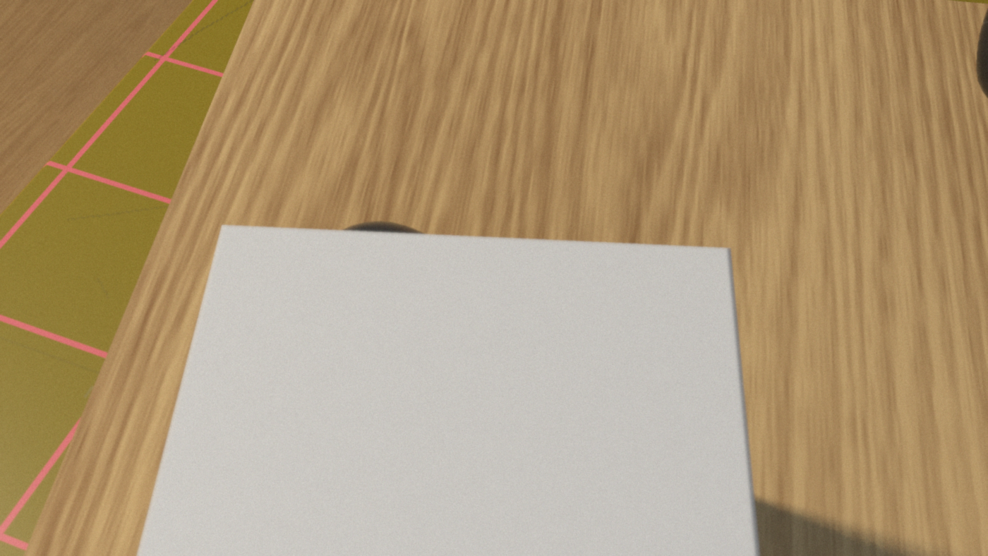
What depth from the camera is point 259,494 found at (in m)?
0.193

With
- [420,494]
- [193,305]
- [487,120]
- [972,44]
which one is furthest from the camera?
[972,44]

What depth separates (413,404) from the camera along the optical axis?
0.205 metres

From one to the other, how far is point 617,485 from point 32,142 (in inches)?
56.32

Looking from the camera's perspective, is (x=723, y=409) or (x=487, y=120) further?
(x=487, y=120)

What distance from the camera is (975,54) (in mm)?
383

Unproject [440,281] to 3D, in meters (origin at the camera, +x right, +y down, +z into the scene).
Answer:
(-0.009, 0.001, 0.222)

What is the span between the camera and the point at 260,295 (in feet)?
0.718

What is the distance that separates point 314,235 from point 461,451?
0.053m

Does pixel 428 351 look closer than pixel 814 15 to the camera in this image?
Yes

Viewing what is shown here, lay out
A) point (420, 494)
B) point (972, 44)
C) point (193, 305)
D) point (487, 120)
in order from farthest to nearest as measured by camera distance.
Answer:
point (972, 44) → point (487, 120) → point (193, 305) → point (420, 494)

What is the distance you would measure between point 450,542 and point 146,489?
0.118 m

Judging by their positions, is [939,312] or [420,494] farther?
[939,312]

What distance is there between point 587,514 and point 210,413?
62 mm

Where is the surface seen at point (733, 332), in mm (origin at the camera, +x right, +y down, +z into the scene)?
(41, 9, 215)

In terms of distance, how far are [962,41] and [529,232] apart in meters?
0.157

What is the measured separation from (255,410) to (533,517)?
4.8 centimetres

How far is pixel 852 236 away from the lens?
334 mm

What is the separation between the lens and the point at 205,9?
39.4 centimetres

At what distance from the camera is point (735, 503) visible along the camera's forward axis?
0.193 meters

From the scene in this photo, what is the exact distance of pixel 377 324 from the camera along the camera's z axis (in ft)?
0.706

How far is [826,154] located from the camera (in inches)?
13.95

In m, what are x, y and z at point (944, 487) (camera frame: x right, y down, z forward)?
(0.102, 0.047, 0.285)
